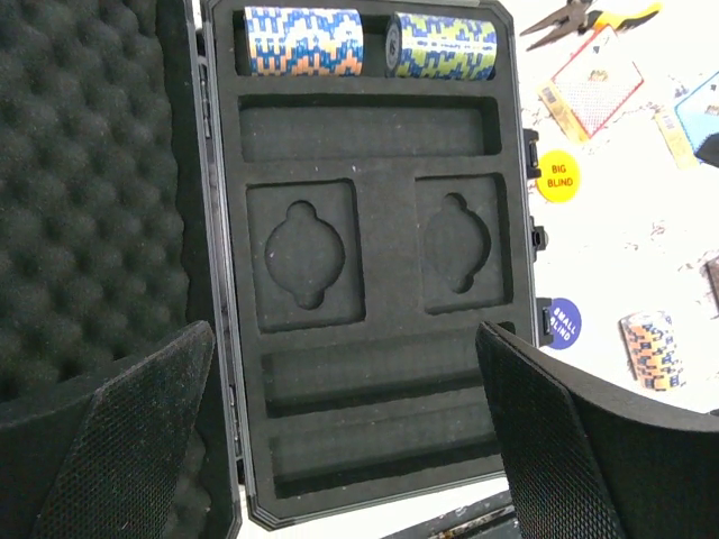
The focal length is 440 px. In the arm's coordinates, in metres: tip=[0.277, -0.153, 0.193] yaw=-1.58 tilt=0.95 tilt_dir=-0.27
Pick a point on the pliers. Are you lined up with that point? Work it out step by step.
Pliers: pixel (570, 19)
Where the gripper would land if it went straight down: (280, 310)
Offset right in the picture ≈ 0.262 m
Offset up in the picture ≈ 0.255 m
Picture right, in the arm's axes = (cos(yaw), sin(yaw)) = (cos(-1.58), sin(-1.58)) = (-0.009, -1.000)
Picture up, in the arm's axes = (-sin(yaw), cos(yaw)) = (1.000, -0.009)
Move = offset right * picture right + offset up * picture up = 0.262 * (-0.009, -1.000) + 0.255 * (1.000, -0.009) = (0.253, -0.264) m
Goal = tip + move = (0.277, -0.153) + (0.253, -0.264) = (0.530, -0.417) m
Distance to move = sqrt(0.253^2 + (-0.264)^2) = 0.366 m
Lined up (within 0.02 m)? 0.366 >= 0.02, so no
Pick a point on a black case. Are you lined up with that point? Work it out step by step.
Black case: pixel (355, 401)
Where the gripper would land if it went straight down: (280, 310)
Offset right in the picture ≈ 0.050 m
Offset up in the picture ≈ -0.061 m
Picture right, in the arm's axes = (cos(yaw), sin(yaw)) = (cos(-1.58), sin(-1.58)) = (-0.009, -1.000)
Picture up, in the arm's axes = (-sin(yaw), cos(yaw)) = (1.000, -0.009)
Move = offset right * picture right + offset up * picture up = 0.050 * (-0.009, -1.000) + (-0.061) * (1.000, -0.009) = (-0.061, -0.049) m
Goal = tip + move = (0.277, -0.153) + (-0.061, -0.049) = (0.216, -0.202) m
Distance to move = sqrt((-0.061)^2 + (-0.049)^2) = 0.078 m
Lined up (within 0.02 m)? 0.078 >= 0.02, so no
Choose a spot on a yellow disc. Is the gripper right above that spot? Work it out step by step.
Yellow disc: pixel (557, 184)
Where the gripper would land if it went straight down: (280, 310)
Offset right in the picture ≈ 0.256 m
Offset up in the picture ≈ 0.108 m
Picture right, in the arm's axes = (cos(yaw), sin(yaw)) = (cos(-1.58), sin(-1.58)) = (-0.009, -1.000)
Picture up, in the arm's axes = (-sin(yaw), cos(yaw)) = (1.000, -0.009)
Move = offset right * picture right + offset up * picture up = 0.256 * (-0.009, -1.000) + 0.108 * (1.000, -0.009) = (0.106, -0.257) m
Goal = tip + move = (0.277, -0.153) + (0.106, -0.257) = (0.383, -0.410) m
Distance to move = sqrt(0.106^2 + (-0.257)^2) = 0.278 m
Lined up (within 0.02 m)? 0.278 >= 0.02, so no
